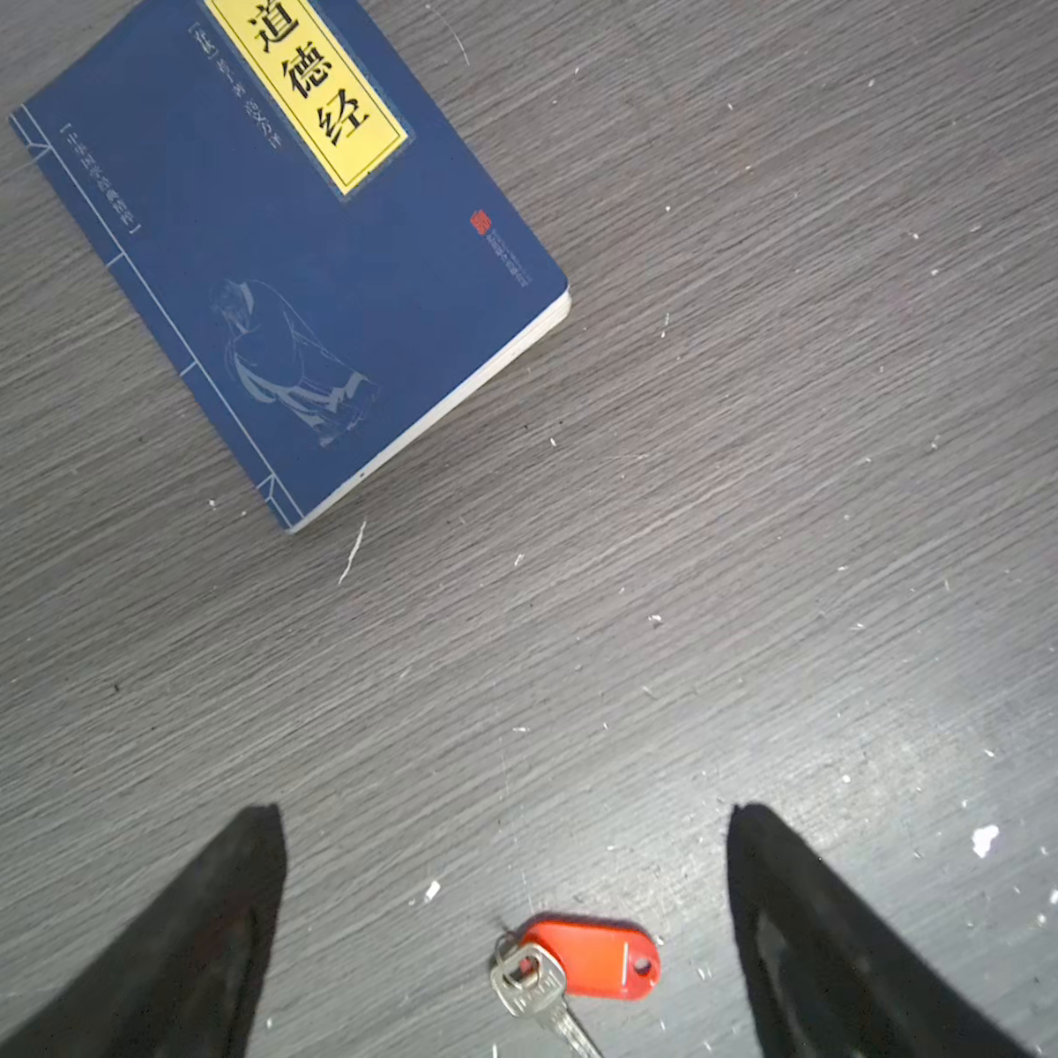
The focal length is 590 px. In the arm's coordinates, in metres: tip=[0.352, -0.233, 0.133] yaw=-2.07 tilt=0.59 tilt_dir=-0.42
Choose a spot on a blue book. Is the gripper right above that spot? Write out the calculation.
Blue book: pixel (332, 270)
Going straight down, the gripper lands at: (510, 698)
Offset right in the image ≈ -0.063 m
Offset up in the image ≈ 0.143 m
Image right, in the arm's axes = (cos(yaw), sin(yaw)) = (cos(-2.07), sin(-2.07)) = (-0.479, -0.878)
Image up, in the arm's axes = (-sin(yaw), cos(yaw)) = (0.878, -0.479)
Move = offset right · image right + offset up · image up = -0.063 · (-0.479, -0.878) + 0.143 · (0.878, -0.479) = (0.156, -0.013) m
New position = tip + move = (0.352, -0.233) + (0.156, -0.013) = (0.508, -0.246) m
Length of the move = √(0.156² + (-0.013)²) = 0.157 m
Lined up (within 0.02 m)? 0.157 ≥ 0.02, so no
